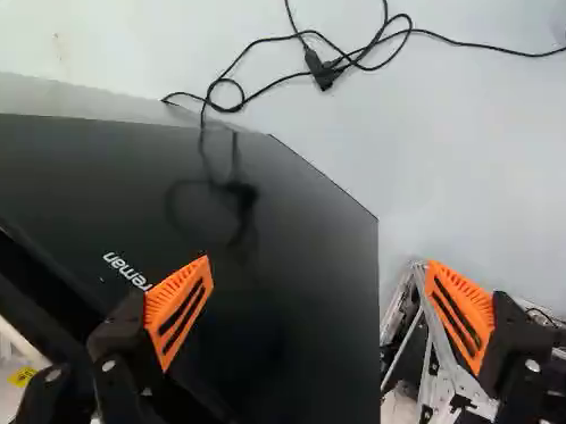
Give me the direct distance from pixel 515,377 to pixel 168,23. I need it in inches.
Roughly 48.0 in
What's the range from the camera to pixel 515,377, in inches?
Roughly 3.5 in
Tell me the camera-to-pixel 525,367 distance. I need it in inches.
Roughly 3.6 in
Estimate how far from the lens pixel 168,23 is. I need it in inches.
Roughly 38.0 in
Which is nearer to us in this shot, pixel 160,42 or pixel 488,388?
Pixel 488,388
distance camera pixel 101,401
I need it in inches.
Roughly 4.0 in
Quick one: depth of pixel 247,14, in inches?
Roughly 34.5 in
